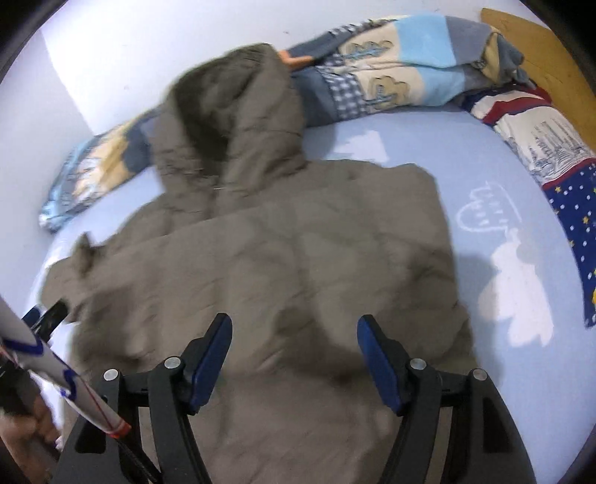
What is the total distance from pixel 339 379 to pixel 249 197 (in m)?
0.22

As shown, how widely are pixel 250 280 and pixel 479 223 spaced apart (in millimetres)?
262

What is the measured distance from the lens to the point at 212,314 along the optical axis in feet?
0.55

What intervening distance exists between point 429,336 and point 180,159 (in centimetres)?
36.5

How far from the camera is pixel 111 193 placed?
0.49 m

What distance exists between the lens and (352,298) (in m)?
0.16

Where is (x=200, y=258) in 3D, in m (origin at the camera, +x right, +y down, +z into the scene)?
(-0.088, 0.001, 0.201)

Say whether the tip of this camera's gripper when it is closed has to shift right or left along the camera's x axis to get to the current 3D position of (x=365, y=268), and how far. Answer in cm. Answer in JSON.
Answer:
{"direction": "right", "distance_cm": 5.2}

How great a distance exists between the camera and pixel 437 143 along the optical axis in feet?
0.98

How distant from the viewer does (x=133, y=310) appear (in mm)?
180

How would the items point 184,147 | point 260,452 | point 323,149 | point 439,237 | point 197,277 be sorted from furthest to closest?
point 323,149 > point 184,147 > point 197,277 > point 439,237 > point 260,452

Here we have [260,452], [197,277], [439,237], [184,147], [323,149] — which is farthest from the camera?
[323,149]

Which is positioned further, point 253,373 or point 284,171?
point 284,171

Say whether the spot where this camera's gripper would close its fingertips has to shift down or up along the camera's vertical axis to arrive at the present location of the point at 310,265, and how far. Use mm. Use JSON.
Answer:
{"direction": "up", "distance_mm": 30}

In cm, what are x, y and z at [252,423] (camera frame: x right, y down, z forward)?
(-3.0, 12.0, 13.3)

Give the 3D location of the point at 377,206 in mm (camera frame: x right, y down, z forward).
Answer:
(73, -44, 188)

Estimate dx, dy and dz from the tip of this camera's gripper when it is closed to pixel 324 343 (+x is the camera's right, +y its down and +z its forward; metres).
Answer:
(0.019, 0.022, 0.018)

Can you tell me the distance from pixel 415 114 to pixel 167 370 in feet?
1.75

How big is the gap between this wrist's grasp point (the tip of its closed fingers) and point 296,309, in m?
0.03

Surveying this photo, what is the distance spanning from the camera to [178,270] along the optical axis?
0.20 m

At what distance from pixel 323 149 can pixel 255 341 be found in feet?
1.03

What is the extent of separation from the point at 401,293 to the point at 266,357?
10.5cm

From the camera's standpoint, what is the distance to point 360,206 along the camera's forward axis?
0.639ft

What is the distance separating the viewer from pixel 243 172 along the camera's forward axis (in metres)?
0.27

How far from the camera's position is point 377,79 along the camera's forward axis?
1.016 feet

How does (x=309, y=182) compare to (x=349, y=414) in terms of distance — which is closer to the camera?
(x=349, y=414)

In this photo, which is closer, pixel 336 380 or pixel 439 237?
pixel 336 380
